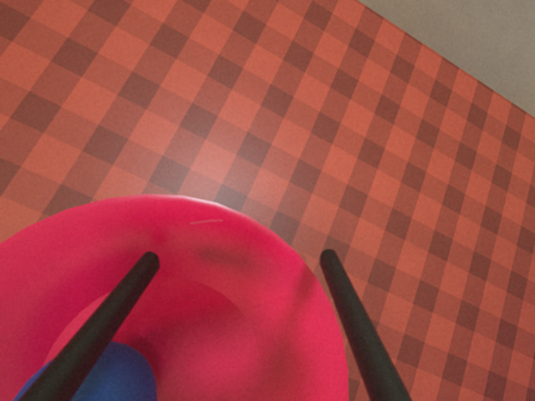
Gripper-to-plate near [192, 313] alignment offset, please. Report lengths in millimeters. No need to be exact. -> 23 mm left; 31 mm down
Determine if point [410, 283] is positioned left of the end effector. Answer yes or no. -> no
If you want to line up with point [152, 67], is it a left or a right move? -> left
